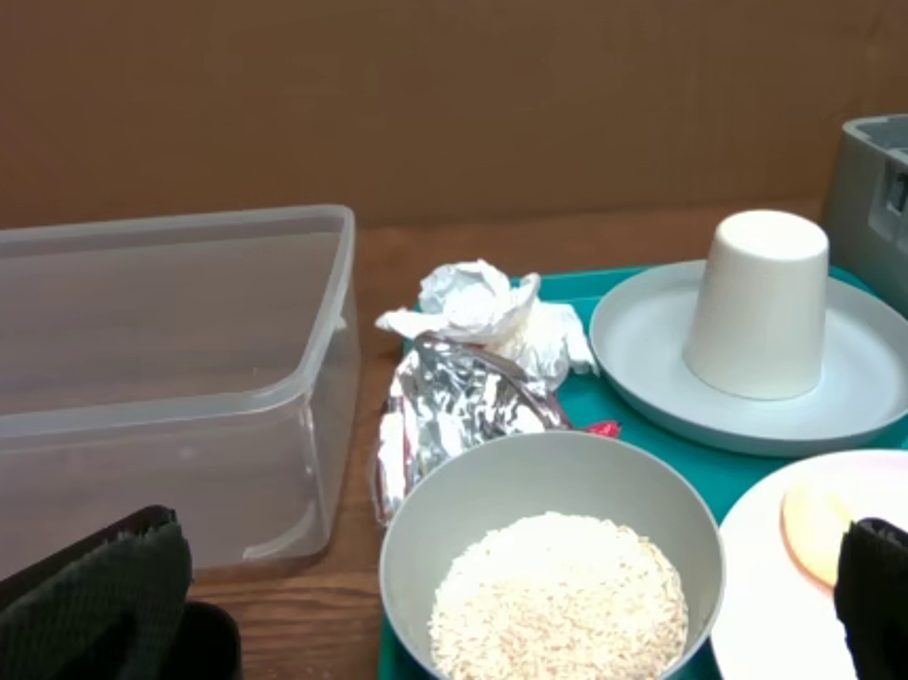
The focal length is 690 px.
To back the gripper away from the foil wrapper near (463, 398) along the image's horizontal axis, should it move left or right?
right
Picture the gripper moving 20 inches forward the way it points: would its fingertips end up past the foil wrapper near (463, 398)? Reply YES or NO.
YES
